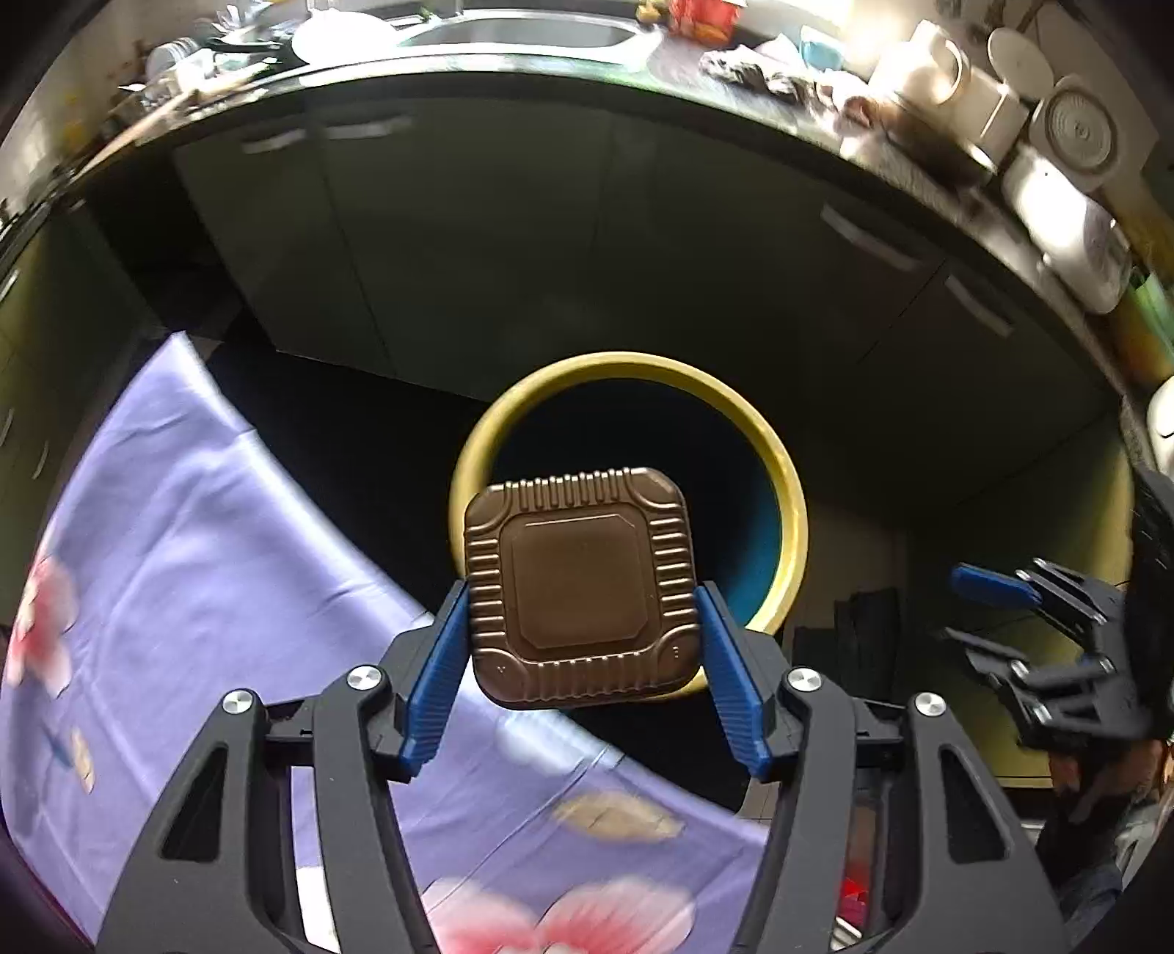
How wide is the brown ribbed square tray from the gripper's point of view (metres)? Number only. 0.056
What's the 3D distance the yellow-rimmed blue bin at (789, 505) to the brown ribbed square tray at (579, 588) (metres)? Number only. 0.234
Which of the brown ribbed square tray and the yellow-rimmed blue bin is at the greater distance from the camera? yellow-rimmed blue bin
